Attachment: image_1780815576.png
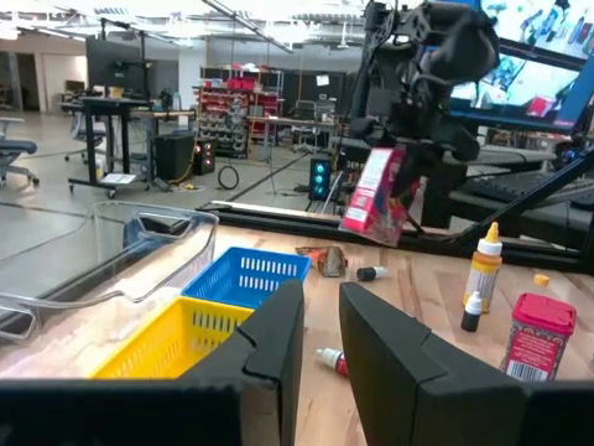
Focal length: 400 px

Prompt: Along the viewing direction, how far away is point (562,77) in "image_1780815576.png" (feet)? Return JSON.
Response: {"result_ft": 4}

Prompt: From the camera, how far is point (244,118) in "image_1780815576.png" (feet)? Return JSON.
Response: {"result_ft": 13}

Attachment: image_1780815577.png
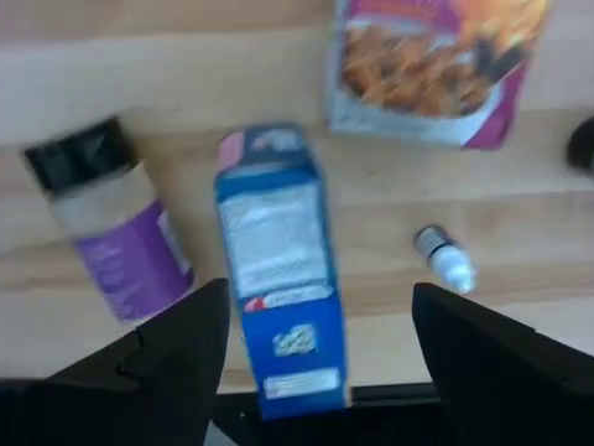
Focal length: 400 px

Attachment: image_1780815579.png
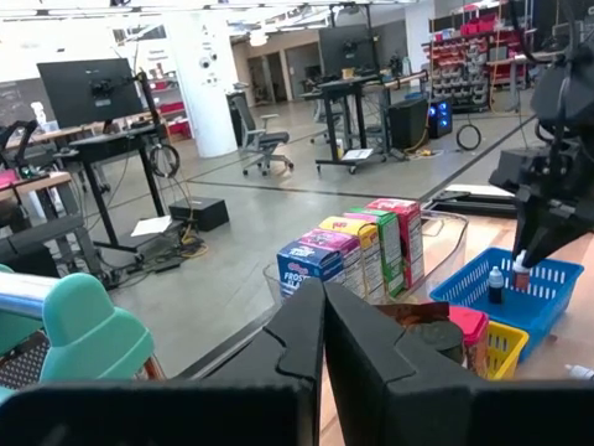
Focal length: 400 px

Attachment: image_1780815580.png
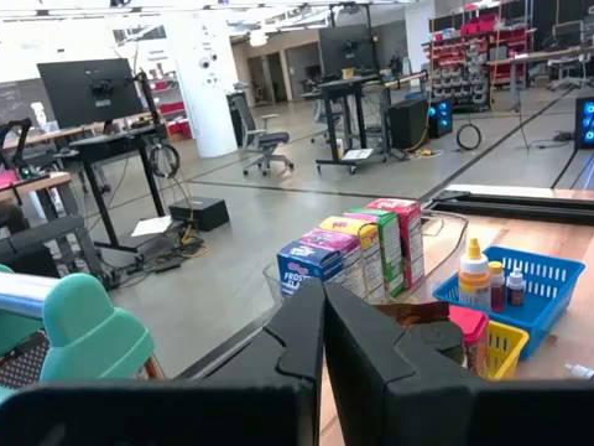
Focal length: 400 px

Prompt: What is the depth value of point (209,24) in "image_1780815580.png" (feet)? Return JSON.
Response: {"result_ft": 14}

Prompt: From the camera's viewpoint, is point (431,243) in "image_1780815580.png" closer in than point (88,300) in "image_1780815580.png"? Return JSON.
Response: {"result": false}

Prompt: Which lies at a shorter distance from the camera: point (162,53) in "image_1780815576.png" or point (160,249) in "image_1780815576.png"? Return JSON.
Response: {"result": "point (160,249) in \"image_1780815576.png\""}

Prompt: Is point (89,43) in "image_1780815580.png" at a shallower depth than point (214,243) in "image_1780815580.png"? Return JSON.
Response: {"result": false}

